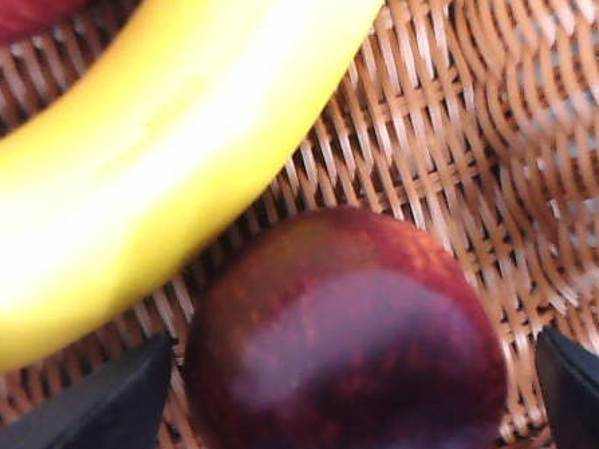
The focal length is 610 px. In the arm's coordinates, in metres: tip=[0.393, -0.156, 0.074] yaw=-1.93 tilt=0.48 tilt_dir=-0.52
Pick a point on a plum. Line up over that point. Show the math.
Plum: pixel (346, 363)
Going straight down, the gripper lands at: (360, 348)
Offset right in the image ~ -0.004 m
Offset up in the image ~ 0.000 m
Image right, in the arm's axes = (cos(yaw), sin(yaw)) = (cos(-1.93), sin(-1.93)) = (-0.352, -0.936)
Image up, in the arm's axes = (-sin(yaw), cos(yaw)) = (0.936, -0.352)
Move = offset right * image right + offset up * image up = -0.004 * (-0.352, -0.936) + 0.000 * (0.936, -0.352) = (0.001, 0.004) m
Goal = tip + move = (0.393, -0.156) + (0.001, 0.004) = (0.394, -0.152) m
Distance to move = sqrt(0.001**2 + 0.004**2) = 0.004 m
Lined up to begin with (within 0.02 m)? 0.004 < 0.02, so yes
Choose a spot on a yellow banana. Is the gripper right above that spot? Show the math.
Yellow banana: pixel (186, 121)
Going straight down, the gripper lands at: (360, 348)
Offset right in the image ~ -0.033 m
Offset up in the image ~ 0.043 m
Image right, in the arm's axes = (cos(yaw), sin(yaw)) = (cos(-1.93), sin(-1.93)) = (-0.352, -0.936)
Image up, in the arm's axes = (-sin(yaw), cos(yaw)) = (0.936, -0.352)
Move = offset right * image right + offset up * image up = -0.033 * (-0.352, -0.936) + 0.043 * (0.936, -0.352) = (0.052, 0.016) m
Goal = tip + move = (0.393, -0.156) + (0.052, 0.016) = (0.445, -0.140) m
Distance to move = sqrt(0.052**2 + 0.016**2) = 0.054 m
Lined up (within 0.02 m)? 0.054 >= 0.02, so no
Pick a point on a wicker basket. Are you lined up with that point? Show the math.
Wicker basket: pixel (560, 148)
Going straight down, the gripper lands at: (360, 348)
Offset right in the image ~ 0.050 m
Offset up in the image ~ 0.044 m
Image right, in the arm's axes = (cos(yaw), sin(yaw)) = (cos(-1.93), sin(-1.93)) = (-0.352, -0.936)
Image up, in the arm's axes = (-sin(yaw), cos(yaw)) = (0.936, -0.352)
Move = offset right * image right + offset up * image up = 0.050 * (-0.352, -0.936) + 0.044 * (0.936, -0.352) = (0.024, -0.062) m
Goal = tip + move = (0.393, -0.156) + (0.024, -0.062) = (0.417, -0.218) m
Distance to move = sqrt(0.024**2 + (-0.062)**2) = 0.066 m
Lined up (within 0.02 m)? 0.066 >= 0.02, so no
